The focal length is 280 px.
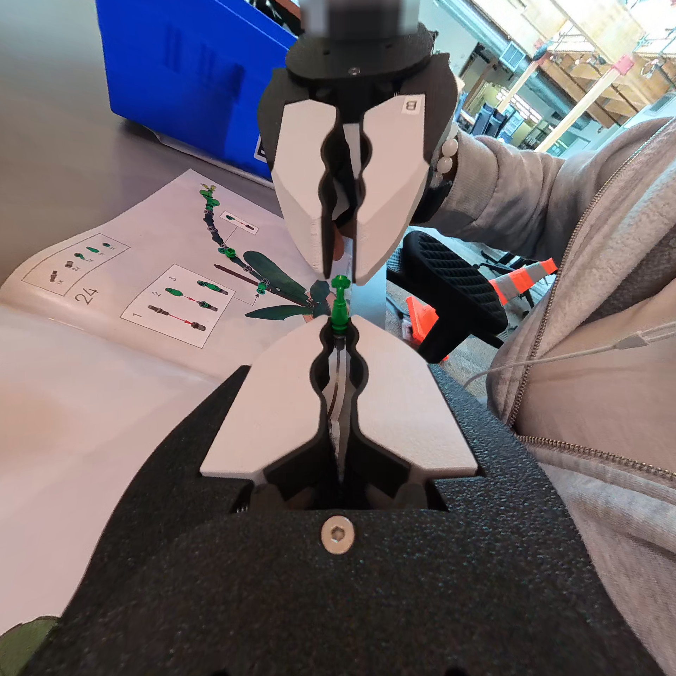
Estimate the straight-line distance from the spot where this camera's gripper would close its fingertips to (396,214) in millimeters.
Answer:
57

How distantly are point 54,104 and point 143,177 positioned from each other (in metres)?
0.091

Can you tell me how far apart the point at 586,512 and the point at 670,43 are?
631.1 cm

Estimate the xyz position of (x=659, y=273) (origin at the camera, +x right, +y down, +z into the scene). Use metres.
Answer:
(0.208, -0.042, 0.184)

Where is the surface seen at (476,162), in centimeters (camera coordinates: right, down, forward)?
(12.2, -15.6, 25.1)

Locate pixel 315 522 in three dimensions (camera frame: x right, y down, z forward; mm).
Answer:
(-4, 33, 52)

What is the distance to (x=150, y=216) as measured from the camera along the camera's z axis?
0.203m

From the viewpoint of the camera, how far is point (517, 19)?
4.311 meters

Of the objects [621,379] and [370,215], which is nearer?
[370,215]

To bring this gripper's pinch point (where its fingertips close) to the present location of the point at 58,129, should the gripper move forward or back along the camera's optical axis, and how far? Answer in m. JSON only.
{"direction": "forward", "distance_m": 0.066}

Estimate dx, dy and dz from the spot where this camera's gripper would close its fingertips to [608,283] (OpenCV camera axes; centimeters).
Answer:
(18.0, -2.8, 4.5)

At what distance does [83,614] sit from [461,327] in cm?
44.5

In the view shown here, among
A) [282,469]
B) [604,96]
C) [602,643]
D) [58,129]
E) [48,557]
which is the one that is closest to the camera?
[602,643]

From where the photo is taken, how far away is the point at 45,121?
0.682ft

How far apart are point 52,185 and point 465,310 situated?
0.396m

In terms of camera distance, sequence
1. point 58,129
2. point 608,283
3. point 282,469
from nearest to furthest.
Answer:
1. point 282,469
2. point 608,283
3. point 58,129

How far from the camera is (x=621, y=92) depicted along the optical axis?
13.977 ft

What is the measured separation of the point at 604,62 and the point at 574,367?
6994 millimetres

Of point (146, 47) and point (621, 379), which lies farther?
point (146, 47)

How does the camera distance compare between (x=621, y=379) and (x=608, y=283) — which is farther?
(x=608, y=283)

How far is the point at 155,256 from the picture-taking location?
0.185m

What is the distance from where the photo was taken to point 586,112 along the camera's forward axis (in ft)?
15.520

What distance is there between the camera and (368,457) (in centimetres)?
7.0

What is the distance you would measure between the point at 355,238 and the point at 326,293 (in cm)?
14.4

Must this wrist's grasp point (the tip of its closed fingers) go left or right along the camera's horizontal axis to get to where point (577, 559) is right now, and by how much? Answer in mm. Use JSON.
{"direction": "right", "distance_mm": 42}

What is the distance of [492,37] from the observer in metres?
4.518

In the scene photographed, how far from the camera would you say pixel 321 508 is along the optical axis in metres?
0.140
